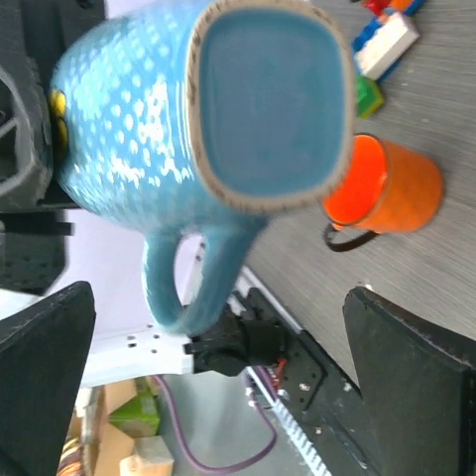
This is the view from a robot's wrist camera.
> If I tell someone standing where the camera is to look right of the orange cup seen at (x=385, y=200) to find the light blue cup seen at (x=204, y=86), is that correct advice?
no
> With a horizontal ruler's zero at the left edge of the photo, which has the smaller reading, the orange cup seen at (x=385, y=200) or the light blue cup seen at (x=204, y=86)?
the light blue cup
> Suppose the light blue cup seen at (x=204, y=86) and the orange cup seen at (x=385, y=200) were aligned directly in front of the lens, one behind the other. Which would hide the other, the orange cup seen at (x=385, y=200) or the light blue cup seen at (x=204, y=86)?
the light blue cup
